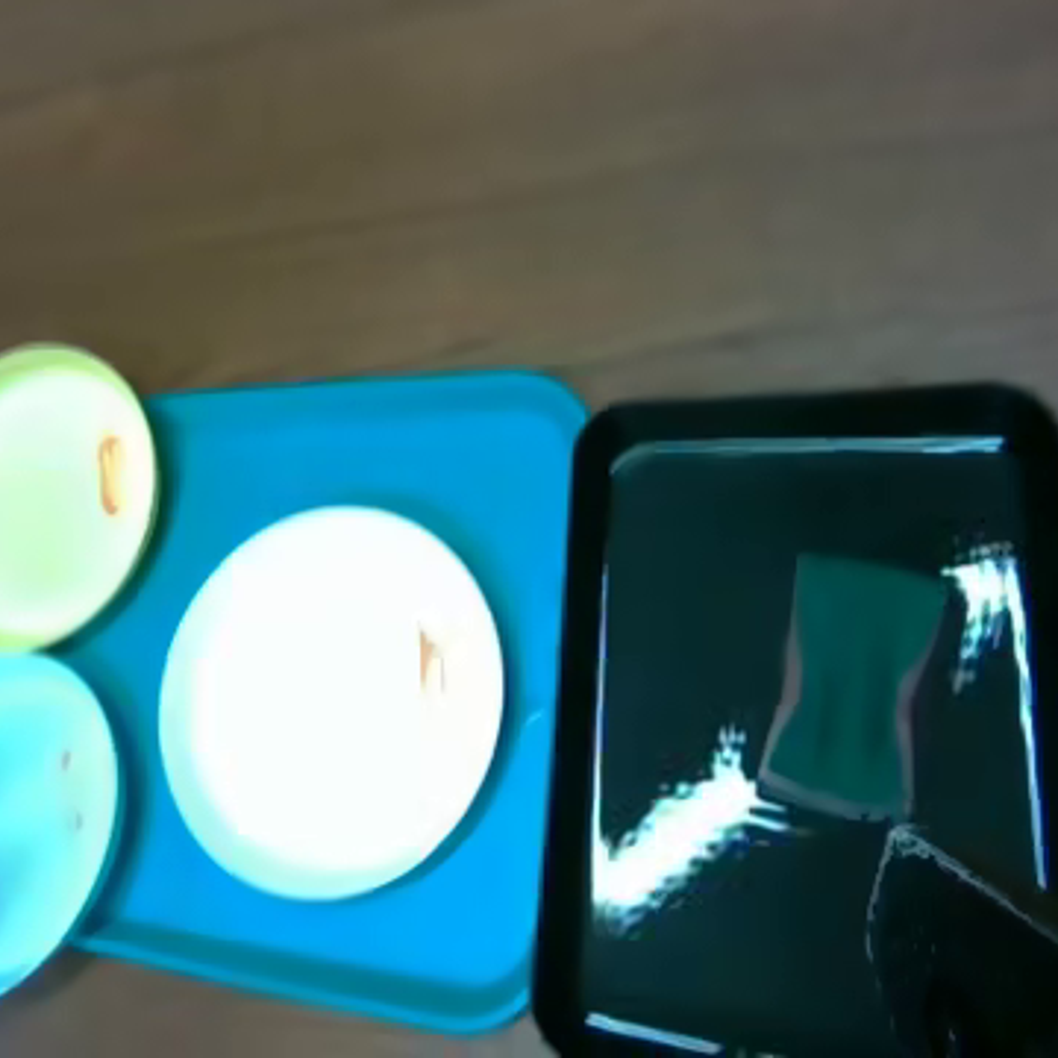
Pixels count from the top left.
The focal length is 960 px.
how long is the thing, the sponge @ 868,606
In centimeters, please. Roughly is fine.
10 centimetres

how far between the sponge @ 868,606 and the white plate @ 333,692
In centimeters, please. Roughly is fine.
25 centimetres

